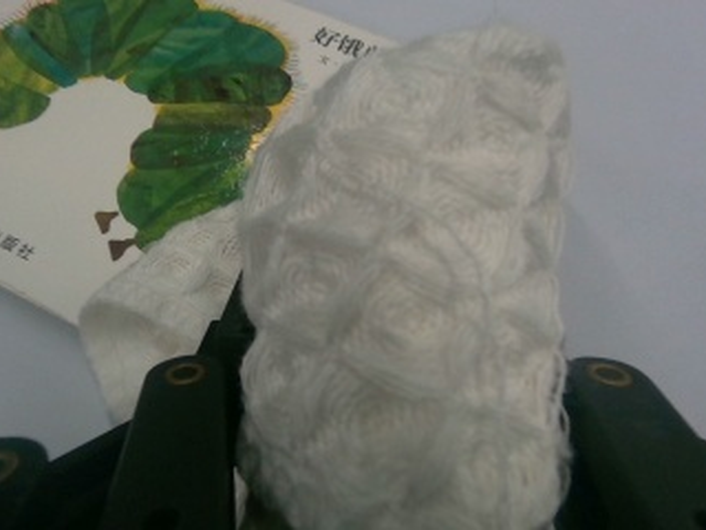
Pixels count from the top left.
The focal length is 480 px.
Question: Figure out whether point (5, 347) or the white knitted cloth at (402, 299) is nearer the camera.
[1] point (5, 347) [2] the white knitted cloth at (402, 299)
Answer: 2

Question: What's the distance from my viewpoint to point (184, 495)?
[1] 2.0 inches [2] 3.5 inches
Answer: 1

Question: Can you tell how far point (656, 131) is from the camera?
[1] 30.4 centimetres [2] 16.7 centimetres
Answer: 2

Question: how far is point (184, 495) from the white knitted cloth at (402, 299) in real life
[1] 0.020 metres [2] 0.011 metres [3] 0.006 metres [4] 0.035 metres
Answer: 4

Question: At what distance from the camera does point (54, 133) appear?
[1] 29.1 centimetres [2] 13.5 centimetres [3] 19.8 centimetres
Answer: 2

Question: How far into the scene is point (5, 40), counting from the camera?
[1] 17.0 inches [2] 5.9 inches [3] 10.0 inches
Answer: 2

